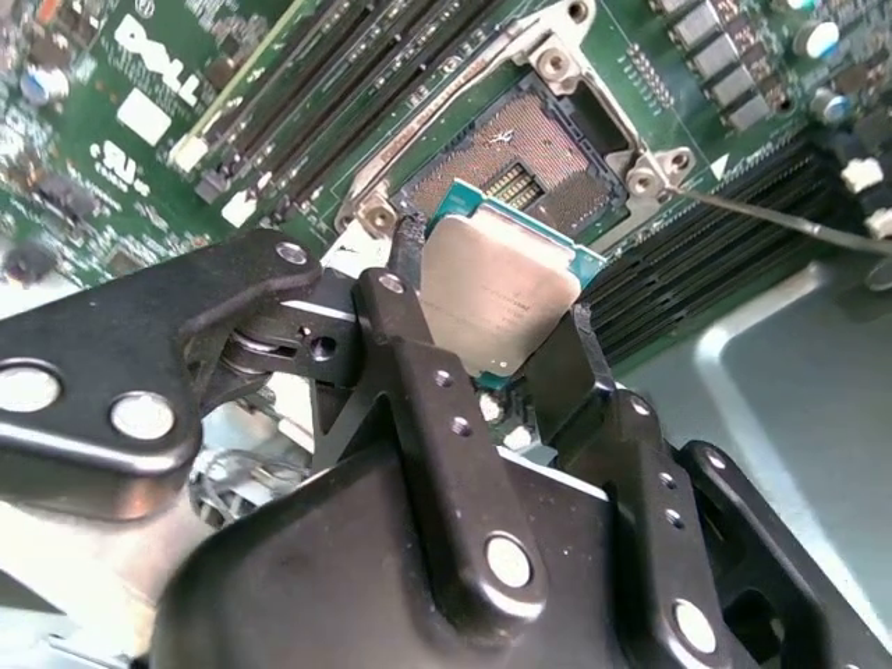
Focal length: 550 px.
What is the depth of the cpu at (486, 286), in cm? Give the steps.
True size ≈ 4.3 cm
Endpoints: (422, 250), (556, 326)
Size in pixels = sqrt((556 - 422)^2 + (326 - 250)^2) = 154 px
Depth = focal length * true size / size in pixels = 550 * 4.3 / 154 = 15.4 cm
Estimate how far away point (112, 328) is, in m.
0.068
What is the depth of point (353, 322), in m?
0.106
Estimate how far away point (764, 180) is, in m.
0.173
